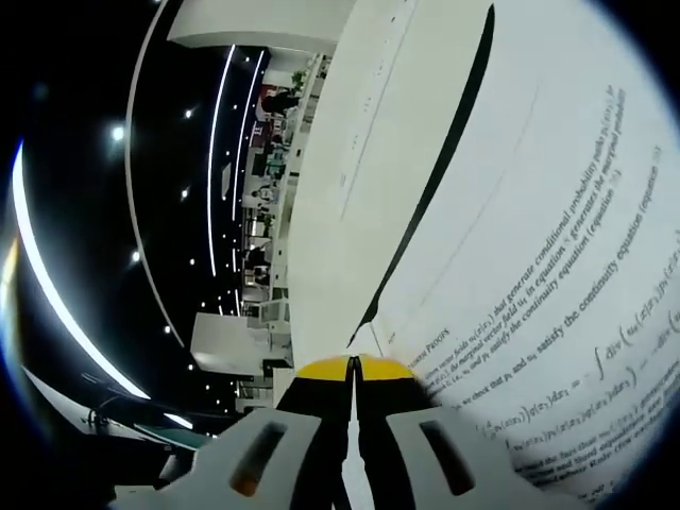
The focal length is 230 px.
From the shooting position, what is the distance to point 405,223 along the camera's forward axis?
0.120m

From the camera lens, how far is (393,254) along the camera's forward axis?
0.129 metres

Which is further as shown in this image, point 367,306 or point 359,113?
point 359,113

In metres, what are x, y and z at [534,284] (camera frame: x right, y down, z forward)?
(0.048, 0.006, 0.043)

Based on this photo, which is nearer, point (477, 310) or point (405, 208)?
point (477, 310)

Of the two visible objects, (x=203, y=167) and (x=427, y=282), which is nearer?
(x=427, y=282)

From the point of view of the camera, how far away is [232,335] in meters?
3.802

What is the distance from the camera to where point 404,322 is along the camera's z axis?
9.8cm

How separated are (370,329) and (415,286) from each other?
0.050 meters

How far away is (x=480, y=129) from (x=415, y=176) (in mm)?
54

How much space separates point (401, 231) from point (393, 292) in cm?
3.6

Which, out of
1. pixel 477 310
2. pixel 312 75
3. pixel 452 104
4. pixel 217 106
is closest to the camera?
pixel 477 310

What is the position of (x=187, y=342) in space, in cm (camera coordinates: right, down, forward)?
(-328.1, 168.5, 344.9)

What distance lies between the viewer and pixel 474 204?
0.215ft

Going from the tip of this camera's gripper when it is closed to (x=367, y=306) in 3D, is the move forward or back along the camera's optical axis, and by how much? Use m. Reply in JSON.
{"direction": "forward", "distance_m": 0.033}

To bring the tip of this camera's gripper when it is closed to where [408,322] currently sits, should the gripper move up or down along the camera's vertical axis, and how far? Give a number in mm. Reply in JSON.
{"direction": "up", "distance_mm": 34}

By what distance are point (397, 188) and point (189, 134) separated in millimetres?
4679

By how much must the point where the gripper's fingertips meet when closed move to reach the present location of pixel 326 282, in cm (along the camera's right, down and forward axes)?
(-3.1, -3.5, 14.5)

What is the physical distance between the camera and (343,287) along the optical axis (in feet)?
0.689

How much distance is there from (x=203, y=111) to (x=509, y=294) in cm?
513.4

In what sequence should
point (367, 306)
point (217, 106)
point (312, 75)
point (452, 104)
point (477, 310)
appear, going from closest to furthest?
point (477, 310), point (452, 104), point (367, 306), point (312, 75), point (217, 106)

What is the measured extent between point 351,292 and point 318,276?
0.135m

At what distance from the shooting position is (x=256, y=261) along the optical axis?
447.1cm

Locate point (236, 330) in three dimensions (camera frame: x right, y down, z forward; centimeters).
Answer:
(-223.9, 141.6, 389.3)

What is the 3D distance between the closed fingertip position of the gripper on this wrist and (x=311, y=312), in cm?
23.1

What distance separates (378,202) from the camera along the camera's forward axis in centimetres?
15.6

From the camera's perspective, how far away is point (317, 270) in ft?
1.073
